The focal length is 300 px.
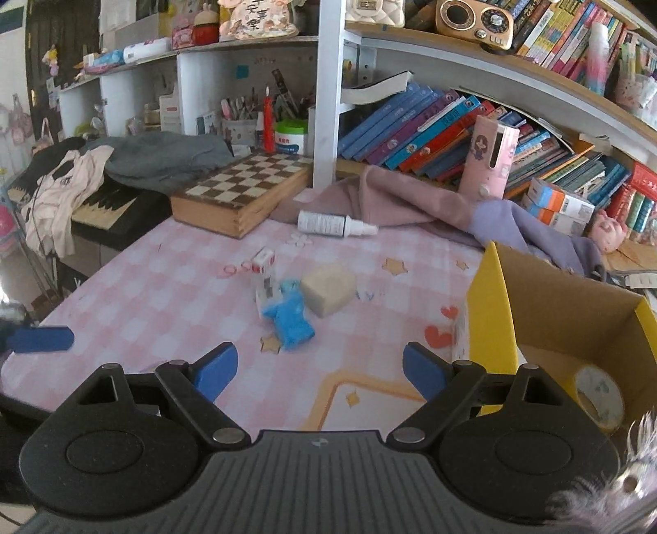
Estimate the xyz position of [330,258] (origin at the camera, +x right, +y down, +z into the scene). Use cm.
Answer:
(1.8, -2.1, 42.6)

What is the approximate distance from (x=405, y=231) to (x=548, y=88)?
44.7 centimetres

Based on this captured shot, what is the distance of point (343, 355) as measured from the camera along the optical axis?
30.1cm

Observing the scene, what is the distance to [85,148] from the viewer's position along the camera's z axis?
618 millimetres

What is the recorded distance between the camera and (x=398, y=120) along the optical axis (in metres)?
0.550

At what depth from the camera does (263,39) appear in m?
0.463

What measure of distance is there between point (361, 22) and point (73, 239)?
2.421 ft

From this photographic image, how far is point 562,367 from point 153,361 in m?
0.476

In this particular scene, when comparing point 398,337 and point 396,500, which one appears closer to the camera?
point 396,500

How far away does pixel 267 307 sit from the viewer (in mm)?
314

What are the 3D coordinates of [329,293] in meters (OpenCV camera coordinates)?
(0.013, 0.021, 0.332)

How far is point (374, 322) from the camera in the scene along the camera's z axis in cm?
33.9

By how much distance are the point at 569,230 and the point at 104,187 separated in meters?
1.008

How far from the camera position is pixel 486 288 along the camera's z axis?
244mm

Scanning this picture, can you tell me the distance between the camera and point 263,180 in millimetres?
509

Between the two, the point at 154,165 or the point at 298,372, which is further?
the point at 154,165

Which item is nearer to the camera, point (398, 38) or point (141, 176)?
point (398, 38)

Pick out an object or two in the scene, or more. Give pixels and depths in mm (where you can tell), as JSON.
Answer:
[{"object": "wooden chessboard box", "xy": [242, 193], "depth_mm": 464}, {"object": "white spray bottle", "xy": [333, 224], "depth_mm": 452}, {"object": "tape roll", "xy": [597, 396]}, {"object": "crumpled blue wrapper", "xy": [290, 321], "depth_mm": 304}, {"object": "open yellow cardboard box", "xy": [488, 311], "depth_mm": 224}, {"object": "pale cream block", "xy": [327, 294], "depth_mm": 329}]
